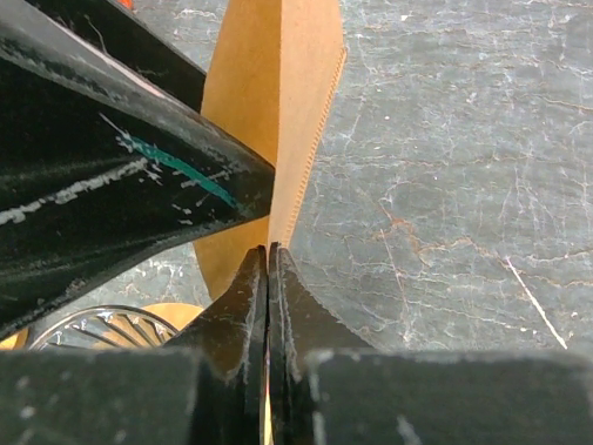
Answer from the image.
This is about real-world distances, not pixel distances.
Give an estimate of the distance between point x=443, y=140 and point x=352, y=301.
approximately 5.6 in
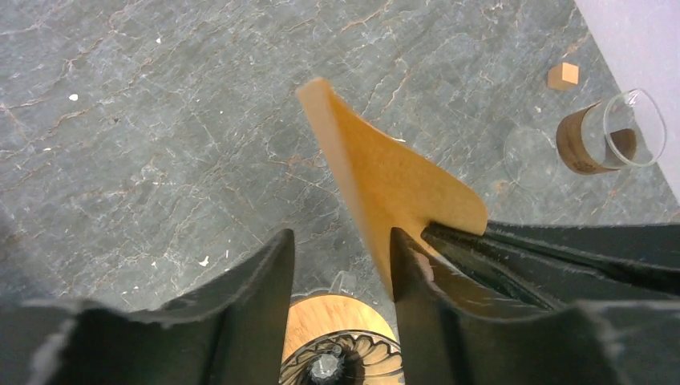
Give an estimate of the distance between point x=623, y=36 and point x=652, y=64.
approximately 2.2 in
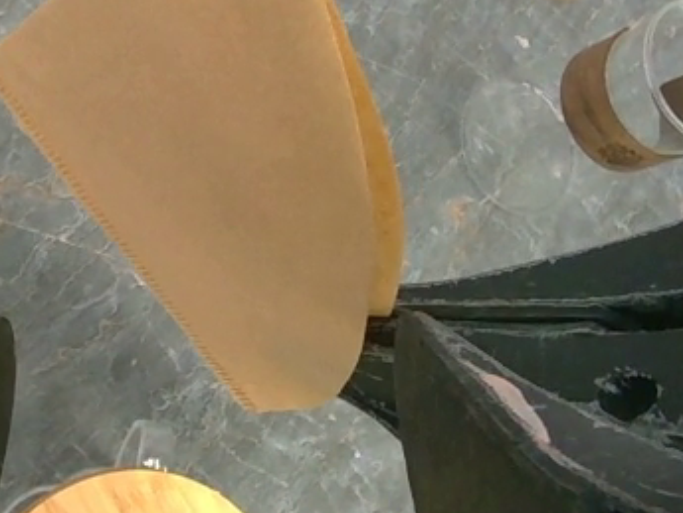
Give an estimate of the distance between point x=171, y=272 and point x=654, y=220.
approximately 18.7 in
